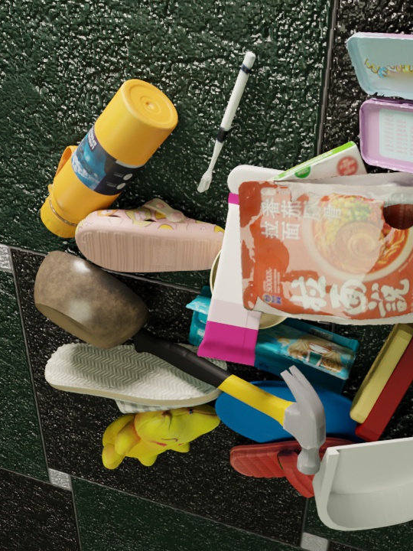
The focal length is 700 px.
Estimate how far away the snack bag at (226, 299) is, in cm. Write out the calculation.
Edges: (236, 197), (204, 356)
Physical size across the view ≈ 19.4 cm
Apparent size = √((236 - 204)² + (356 - 197)²) = 162 px
Distance from the camera = focal length · physical size / apparent size = 700 · 19.4 / 162 = 83.8 cm
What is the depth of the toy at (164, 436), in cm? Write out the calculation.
Edges: (102, 439), (218, 425)
Physical size across the view ≈ 18.3 cm
Apparent size = √((218 - 102)² + (439 - 425)²) = 117 px
Distance from the camera = focal length · physical size / apparent size = 700 · 18.3 / 117 = 109.5 cm
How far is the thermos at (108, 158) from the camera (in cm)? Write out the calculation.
Edges: (161, 91), (44, 225)
Physical size across the view ≈ 22.3 cm
Apparent size = √((161 - 44)² + (225 - 91)²) = 178 px
Distance from the camera = focal length · physical size / apparent size = 700 · 22.3 / 178 = 87.7 cm
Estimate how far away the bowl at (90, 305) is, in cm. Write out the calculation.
Edges: (38, 268), (142, 327)
Physical size across the view ≈ 16.4 cm
Apparent size = √((142 - 38)² + (327 - 268)²) = 120 px
Distance from the camera = focal length · physical size / apparent size = 700 · 16.4 / 120 = 95.7 cm
